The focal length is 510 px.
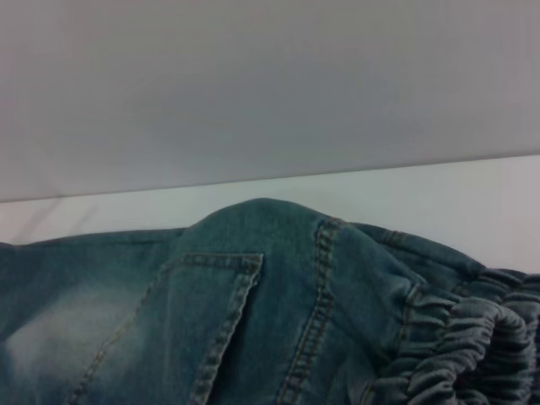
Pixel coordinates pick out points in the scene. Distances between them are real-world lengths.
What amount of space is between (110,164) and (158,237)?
0.327 ft

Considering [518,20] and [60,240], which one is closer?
[518,20]

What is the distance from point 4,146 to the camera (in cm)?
50.1

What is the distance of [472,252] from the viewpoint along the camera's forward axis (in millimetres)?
301

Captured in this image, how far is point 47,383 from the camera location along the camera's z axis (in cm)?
36.1

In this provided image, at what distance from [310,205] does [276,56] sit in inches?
4.52

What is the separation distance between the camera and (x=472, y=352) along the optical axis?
0.23 m

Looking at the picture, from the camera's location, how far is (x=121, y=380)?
32.1cm

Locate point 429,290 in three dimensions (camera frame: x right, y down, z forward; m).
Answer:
(0.077, 0.044, 0.258)

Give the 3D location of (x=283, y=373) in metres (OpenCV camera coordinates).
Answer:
(0.004, 0.090, 0.271)

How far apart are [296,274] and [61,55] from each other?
236 mm

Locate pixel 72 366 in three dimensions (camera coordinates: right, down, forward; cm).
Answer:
(-14.1, 11.3, 35.9)

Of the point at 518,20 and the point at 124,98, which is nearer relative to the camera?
the point at 518,20

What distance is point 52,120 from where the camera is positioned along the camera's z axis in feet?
1.44

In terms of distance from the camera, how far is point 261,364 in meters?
0.28

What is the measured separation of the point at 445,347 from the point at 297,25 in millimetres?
192

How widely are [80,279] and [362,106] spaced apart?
0.27 metres

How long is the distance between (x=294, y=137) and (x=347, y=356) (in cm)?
17.3

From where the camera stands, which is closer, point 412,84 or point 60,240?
point 412,84

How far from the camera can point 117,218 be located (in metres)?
0.48

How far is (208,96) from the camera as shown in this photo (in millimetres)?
365
